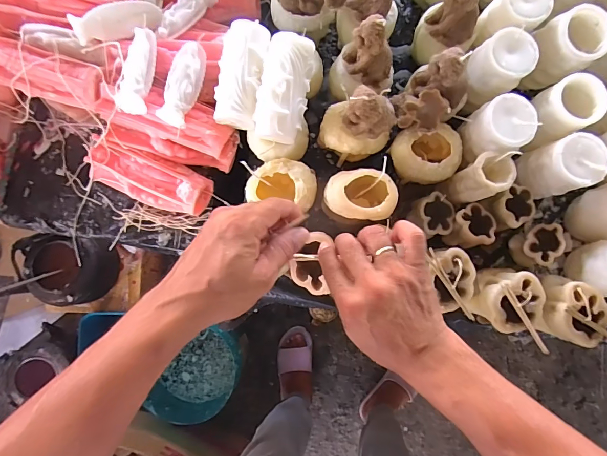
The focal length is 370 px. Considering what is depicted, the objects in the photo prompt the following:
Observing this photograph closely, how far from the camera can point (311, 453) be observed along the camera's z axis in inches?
43.59

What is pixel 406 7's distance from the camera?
1.714 feet

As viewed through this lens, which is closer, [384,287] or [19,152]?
[384,287]

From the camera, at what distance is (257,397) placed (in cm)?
115.2

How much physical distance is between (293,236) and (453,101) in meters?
0.263

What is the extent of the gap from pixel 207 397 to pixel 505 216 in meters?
0.873

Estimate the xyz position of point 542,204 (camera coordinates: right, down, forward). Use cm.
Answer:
(33.0, -3.3, 50.7)

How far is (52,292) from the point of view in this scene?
2.871 feet

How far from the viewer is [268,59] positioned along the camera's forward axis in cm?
40.4

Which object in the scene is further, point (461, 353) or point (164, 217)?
point (164, 217)

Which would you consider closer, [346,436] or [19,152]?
[19,152]

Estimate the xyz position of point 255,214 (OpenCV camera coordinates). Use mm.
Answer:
(-40, -11, 302)

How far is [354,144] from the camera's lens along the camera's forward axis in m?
0.433

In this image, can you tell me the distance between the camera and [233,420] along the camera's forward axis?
1080mm

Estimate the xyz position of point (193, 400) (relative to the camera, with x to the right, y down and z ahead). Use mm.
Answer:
(-294, 460, 981)

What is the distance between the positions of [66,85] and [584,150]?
0.589m

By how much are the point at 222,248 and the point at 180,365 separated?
32.69 inches

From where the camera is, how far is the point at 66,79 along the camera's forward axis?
1.412ft

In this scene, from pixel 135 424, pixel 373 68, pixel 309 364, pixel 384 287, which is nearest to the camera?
pixel 384 287

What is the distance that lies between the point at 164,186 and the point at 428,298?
34.1cm

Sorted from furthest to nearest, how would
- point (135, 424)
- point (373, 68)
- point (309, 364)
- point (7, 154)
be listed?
point (309, 364)
point (135, 424)
point (7, 154)
point (373, 68)

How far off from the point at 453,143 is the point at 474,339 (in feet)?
3.017

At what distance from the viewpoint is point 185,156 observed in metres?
0.474
